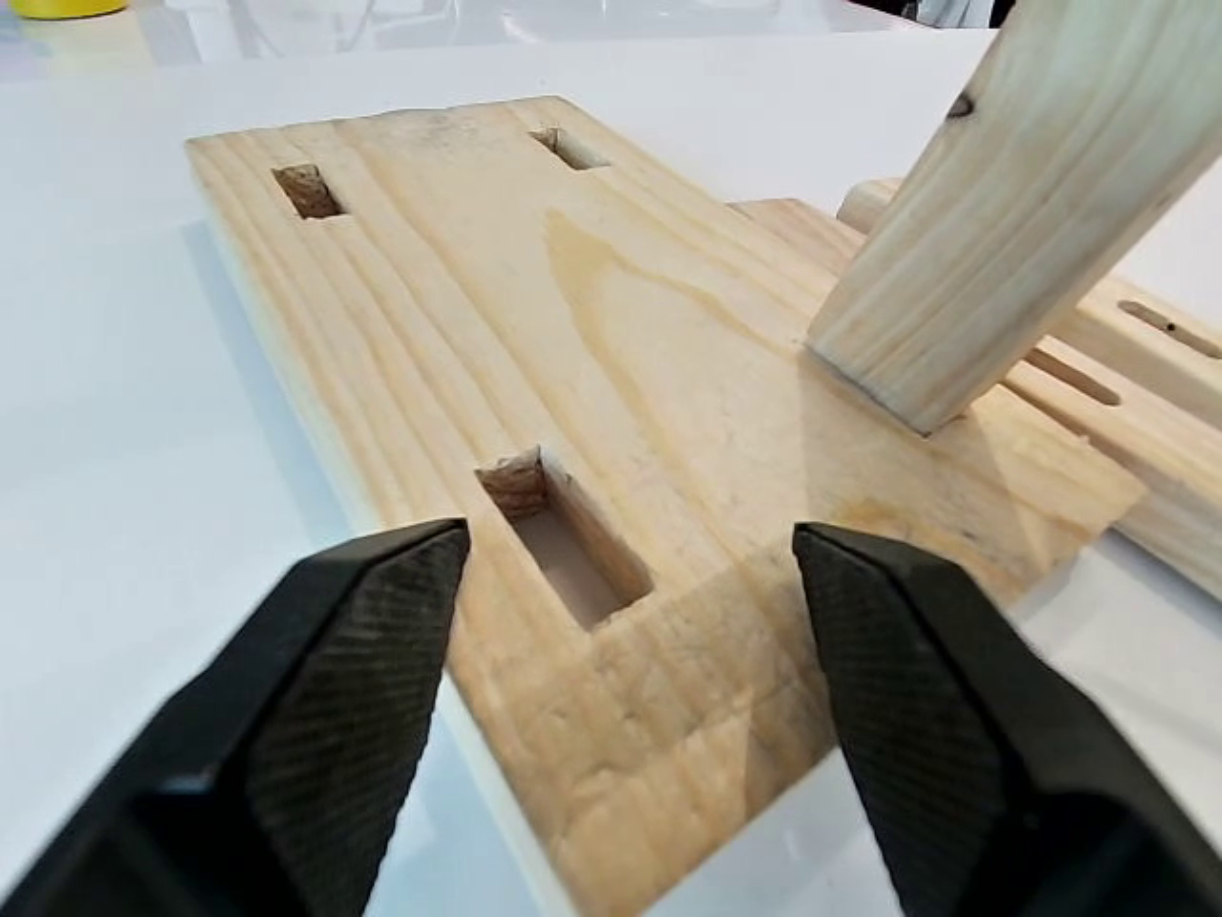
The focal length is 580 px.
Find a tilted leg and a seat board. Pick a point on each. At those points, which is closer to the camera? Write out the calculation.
Tilted leg: at (1032, 172), depth ≈ 10.7 cm
Seat board: at (571, 325), depth ≈ 14.0 cm
Comparison: 10.7 < 14.0
Closer: tilted leg
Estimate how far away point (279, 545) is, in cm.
14.0
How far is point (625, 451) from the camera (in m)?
0.117
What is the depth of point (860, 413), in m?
0.130
